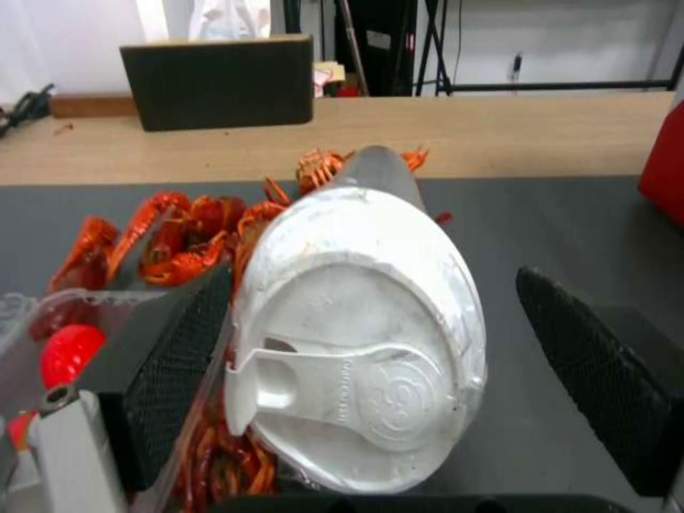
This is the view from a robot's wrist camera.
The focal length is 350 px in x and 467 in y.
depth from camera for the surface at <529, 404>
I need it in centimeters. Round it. 17
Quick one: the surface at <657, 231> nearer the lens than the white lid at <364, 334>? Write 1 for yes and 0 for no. 0
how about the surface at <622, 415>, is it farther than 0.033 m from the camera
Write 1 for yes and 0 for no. 1
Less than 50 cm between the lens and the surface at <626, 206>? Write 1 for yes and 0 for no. 1
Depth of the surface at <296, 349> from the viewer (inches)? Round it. 5
